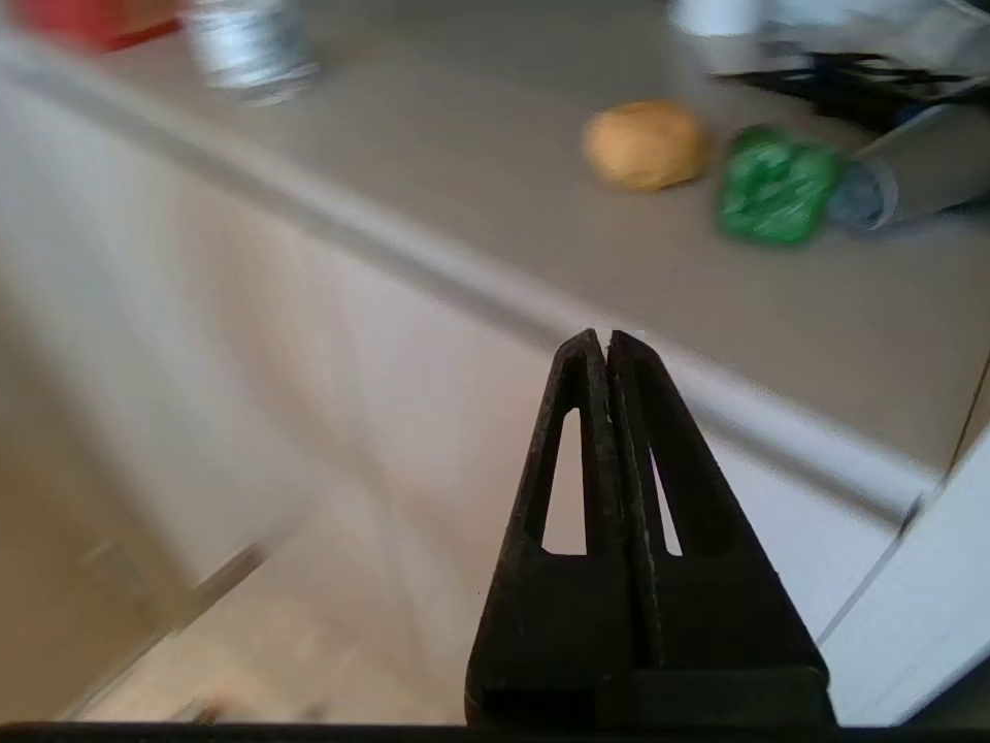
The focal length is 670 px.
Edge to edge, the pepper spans 6.3 centimetres.
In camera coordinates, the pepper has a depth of 40.0 centimetres.
